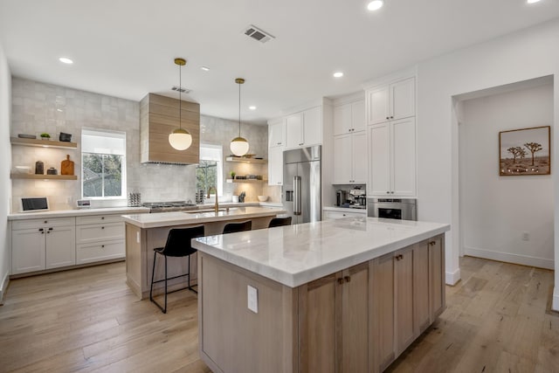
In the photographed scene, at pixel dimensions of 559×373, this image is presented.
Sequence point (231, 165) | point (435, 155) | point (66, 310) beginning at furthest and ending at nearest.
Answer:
point (231, 165) → point (435, 155) → point (66, 310)

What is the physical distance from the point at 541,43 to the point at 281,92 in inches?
132

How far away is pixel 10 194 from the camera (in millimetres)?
3986

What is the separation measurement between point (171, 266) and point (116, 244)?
6.17ft

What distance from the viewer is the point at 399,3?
2.47m

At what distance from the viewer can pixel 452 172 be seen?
3400 mm

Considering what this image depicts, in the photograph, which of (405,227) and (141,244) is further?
(141,244)

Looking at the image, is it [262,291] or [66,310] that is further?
[66,310]

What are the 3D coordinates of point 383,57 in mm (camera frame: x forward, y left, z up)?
(3516, -1337, 1670)

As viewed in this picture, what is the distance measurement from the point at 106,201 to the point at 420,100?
17.5 feet

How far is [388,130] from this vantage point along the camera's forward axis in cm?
406

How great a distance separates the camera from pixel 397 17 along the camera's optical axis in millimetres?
2680

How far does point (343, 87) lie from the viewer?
4629 millimetres

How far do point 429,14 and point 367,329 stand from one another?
2857mm

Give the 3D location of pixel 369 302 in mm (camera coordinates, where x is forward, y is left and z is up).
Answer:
(1586, -527, -677)

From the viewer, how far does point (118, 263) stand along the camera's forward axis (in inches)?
178

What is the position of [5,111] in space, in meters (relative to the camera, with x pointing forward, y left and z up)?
(3.51, 3.53, 0.97)

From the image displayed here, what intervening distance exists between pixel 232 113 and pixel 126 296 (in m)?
4.22

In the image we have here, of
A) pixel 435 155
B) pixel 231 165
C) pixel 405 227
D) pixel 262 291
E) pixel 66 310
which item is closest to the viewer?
pixel 262 291

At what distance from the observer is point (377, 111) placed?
420 centimetres

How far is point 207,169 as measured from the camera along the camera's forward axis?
634 centimetres

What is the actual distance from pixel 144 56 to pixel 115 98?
2.00 m

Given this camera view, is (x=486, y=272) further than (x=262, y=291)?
Yes
